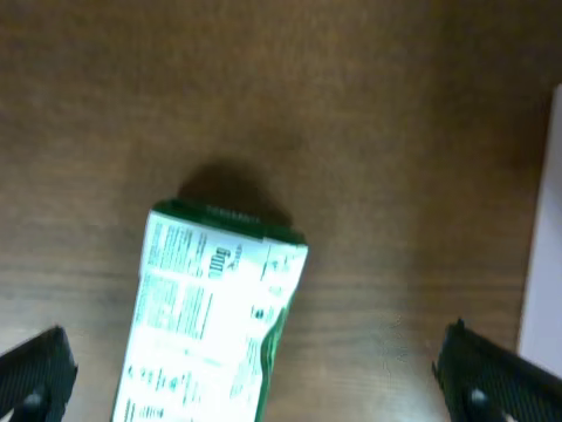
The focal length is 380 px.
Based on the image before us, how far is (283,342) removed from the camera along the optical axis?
0.535 ft

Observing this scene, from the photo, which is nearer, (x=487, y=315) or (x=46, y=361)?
(x=46, y=361)

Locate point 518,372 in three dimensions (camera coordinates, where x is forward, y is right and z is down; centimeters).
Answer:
(7.1, 4.3, 2.9)

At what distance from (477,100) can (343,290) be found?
0.299ft

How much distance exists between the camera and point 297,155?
151 mm

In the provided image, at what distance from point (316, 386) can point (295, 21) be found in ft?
0.493

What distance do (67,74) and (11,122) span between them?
0.030 meters

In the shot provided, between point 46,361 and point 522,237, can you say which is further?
point 522,237

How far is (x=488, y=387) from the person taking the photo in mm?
77

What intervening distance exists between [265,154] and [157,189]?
4.6cm

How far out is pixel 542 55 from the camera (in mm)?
149

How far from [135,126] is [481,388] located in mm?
138

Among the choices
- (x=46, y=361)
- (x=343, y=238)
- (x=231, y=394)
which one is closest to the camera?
(x=46, y=361)

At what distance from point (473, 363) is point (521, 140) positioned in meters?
0.107

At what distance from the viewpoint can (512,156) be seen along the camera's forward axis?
6.09 inches

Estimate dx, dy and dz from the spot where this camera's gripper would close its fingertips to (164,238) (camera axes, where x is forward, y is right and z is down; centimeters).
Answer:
(3.1, -3.3, -2.5)

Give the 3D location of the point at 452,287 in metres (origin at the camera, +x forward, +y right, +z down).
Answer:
(0.162, 0.071, 0.032)

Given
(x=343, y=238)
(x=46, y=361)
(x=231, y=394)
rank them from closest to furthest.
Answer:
1. (x=46, y=361)
2. (x=231, y=394)
3. (x=343, y=238)

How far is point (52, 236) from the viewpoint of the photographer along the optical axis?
151 millimetres

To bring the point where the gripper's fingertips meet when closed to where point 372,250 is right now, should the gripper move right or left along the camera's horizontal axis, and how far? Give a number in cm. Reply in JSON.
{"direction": "right", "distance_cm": 4.4}

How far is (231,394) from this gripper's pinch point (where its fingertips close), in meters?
0.054

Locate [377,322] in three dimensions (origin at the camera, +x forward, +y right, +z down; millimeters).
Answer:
(163, 41, 47)

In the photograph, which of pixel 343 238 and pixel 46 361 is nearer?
pixel 46 361

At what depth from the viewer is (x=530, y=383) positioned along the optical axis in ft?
0.221

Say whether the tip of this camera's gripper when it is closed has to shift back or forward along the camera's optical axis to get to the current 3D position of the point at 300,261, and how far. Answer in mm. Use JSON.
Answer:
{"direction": "forward", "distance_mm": 32}

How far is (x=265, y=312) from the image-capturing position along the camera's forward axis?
0.130 m

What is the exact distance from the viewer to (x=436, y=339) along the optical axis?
166 millimetres
